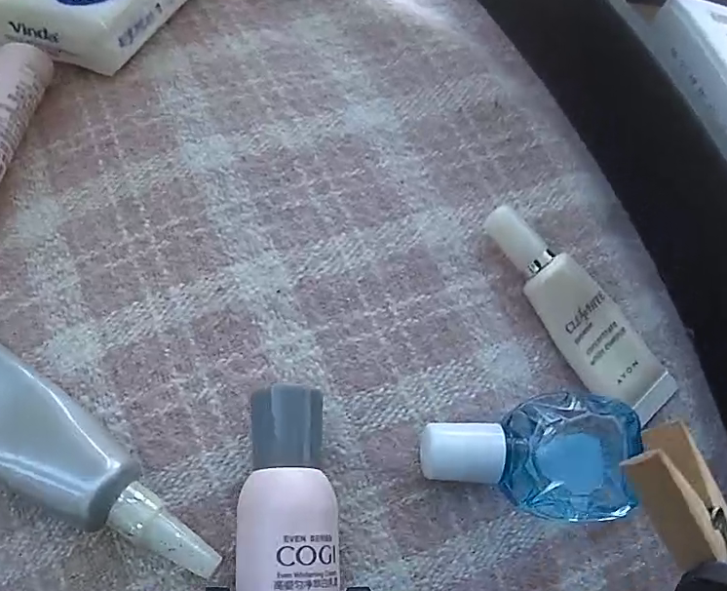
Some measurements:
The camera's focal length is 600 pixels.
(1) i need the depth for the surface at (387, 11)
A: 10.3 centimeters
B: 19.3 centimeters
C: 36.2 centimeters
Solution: B: 19.3 centimeters
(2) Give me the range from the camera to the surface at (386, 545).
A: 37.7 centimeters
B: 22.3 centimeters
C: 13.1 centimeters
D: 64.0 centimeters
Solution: C: 13.1 centimeters
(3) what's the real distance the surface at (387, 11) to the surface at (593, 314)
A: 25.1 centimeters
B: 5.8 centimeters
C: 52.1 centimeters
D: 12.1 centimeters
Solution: D: 12.1 centimeters
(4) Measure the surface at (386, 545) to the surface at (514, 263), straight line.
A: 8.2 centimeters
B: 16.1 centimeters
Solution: A: 8.2 centimeters
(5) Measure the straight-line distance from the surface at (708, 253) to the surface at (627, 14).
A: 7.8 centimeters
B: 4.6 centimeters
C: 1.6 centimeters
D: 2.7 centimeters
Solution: A: 7.8 centimeters
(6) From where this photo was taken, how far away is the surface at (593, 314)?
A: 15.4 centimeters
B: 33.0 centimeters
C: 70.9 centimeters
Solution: A: 15.4 centimeters
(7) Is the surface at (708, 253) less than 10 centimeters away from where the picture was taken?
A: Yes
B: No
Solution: B: No
